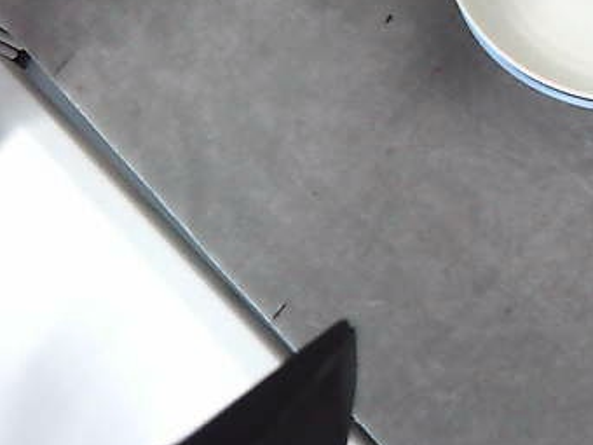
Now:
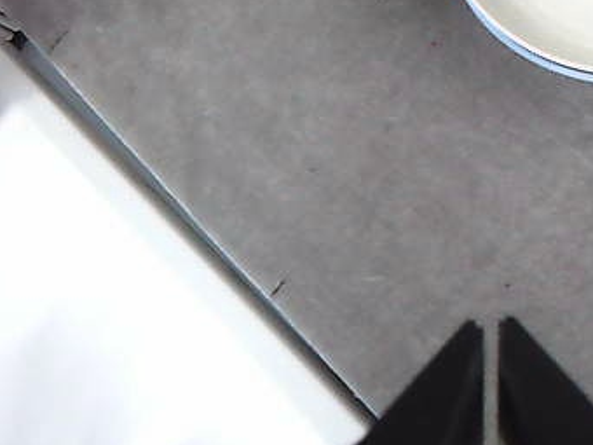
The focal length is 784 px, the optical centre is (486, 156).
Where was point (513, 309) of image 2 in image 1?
[514, 335]
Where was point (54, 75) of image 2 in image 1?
[60, 97]
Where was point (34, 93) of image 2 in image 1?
[40, 115]
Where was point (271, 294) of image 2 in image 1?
[272, 317]
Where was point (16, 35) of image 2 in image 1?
[20, 54]
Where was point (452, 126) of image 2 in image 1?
[454, 151]
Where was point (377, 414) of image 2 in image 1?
[376, 438]
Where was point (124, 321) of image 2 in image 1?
[125, 344]
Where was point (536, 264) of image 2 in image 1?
[537, 289]
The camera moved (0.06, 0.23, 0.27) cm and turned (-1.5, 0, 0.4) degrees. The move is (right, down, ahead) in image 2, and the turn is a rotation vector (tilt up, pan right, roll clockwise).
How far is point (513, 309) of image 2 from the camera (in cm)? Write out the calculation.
In image 1: (514, 335)
Lens distortion: small
Without the rotation = (514, 335) rotated by (1.5, 0, -0.4) degrees = (515, 313)
Parallax in y = 313 − 309 = 4 px, too small to triangulate
Depth by eye ≈ 33.9 cm
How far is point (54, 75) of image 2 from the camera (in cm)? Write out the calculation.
In image 1: (60, 97)
Lens distortion: small
Without the rotation = (60, 97) rotated by (1.5, 0, -0.4) degrees = (59, 79)
Parallax in x = 59 − 54 = 5 px, too small to triangulate
Depth by eye ≈ 46.6 cm
